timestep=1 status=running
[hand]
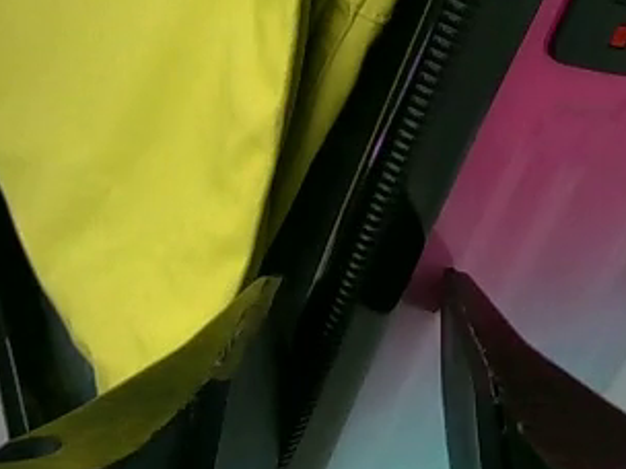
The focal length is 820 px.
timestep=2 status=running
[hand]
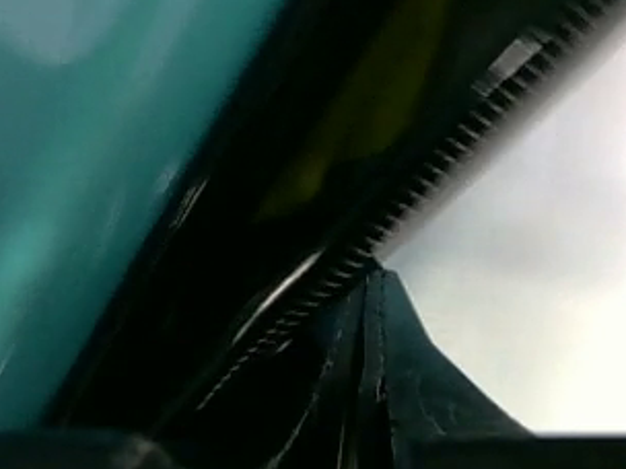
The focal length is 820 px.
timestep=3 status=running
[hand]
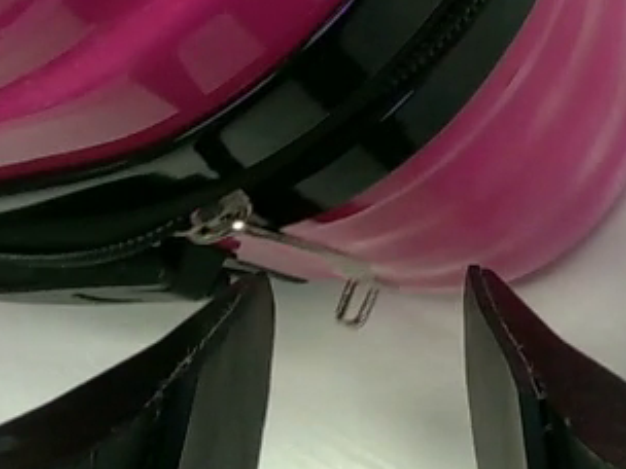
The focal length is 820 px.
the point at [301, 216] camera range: 0.158 m
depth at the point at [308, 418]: 0.248 m
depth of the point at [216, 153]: 0.136 m
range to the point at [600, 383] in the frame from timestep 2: 0.200 m
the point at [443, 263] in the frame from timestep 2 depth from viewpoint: 0.208 m
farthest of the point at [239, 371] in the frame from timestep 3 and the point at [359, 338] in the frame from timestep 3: the point at [359, 338] in the frame from timestep 3
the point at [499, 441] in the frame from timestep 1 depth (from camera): 0.075 m
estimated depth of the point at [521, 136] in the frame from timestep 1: 0.130 m
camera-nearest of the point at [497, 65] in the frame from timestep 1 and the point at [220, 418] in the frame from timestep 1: the point at [220, 418] in the frame from timestep 1
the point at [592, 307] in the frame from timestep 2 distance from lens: 0.197 m
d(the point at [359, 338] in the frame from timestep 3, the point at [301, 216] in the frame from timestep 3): 0.094 m
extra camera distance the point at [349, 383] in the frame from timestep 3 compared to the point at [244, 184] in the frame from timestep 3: 0.097 m
